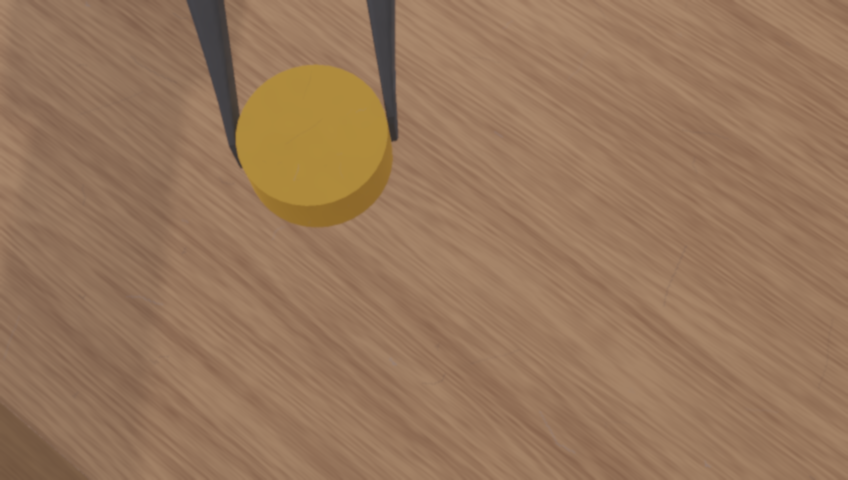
**Question:** distance pixel (267, 193) and the cylinder @ (315, 145)
(Unit: mm)
**Answer:** I get 21 millimetres.

**Question:** How far off is pixel (356, 140) from pixel (216, 57) (mm)?
**Answer:** They're about 53 millimetres apart.

**Question:** Of the two, pixel (550, 419) and the cylinder @ (315, 145), which one is farther back?
**Answer:** That would be pixel (550, 419).

**Question:** From the camera's point of view, is pixel (267, 193) more than 520 millimetres away?
**Answer:** No

**Question:** Give the depth of pixel (369, 114) relative to the camera. (Unit: mm)
**Answer:** Looks like 403 millimetres.

